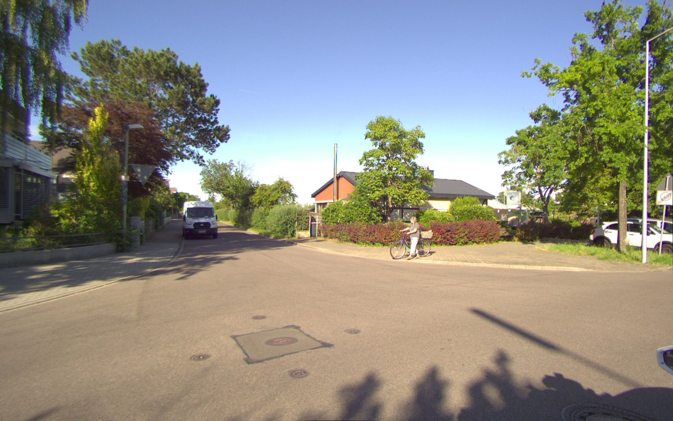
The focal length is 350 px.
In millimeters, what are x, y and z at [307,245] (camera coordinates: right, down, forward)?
(-1627, 1585, 17868)

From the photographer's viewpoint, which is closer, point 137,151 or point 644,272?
point 644,272

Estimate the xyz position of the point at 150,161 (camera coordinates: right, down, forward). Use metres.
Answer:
(-8.43, -2.21, 15.48)

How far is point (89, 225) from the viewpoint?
11712mm

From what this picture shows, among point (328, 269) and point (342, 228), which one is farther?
point (342, 228)

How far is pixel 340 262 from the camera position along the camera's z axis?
1097 cm

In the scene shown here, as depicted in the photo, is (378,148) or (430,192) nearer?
(378,148)

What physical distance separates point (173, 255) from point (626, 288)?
523 inches

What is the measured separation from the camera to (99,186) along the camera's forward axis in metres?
14.1

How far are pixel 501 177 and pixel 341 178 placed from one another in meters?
16.1

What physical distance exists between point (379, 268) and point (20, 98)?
10.0m

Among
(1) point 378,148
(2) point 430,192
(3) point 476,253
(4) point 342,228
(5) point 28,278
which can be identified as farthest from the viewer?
(2) point 430,192

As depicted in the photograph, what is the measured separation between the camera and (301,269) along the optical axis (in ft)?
29.8

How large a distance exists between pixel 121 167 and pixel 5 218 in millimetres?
4495

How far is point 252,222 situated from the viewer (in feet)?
113

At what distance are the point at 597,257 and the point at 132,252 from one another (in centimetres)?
1780

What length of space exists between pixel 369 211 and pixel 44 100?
50.3 ft

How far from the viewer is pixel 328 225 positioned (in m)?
21.5

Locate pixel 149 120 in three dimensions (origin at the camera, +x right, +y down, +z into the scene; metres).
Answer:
(-9.07, -4.27, 16.53)

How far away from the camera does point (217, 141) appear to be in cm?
3189

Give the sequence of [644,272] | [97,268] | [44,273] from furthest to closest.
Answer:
[644,272] > [97,268] > [44,273]

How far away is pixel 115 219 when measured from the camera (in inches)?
483

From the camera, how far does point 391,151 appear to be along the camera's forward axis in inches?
914
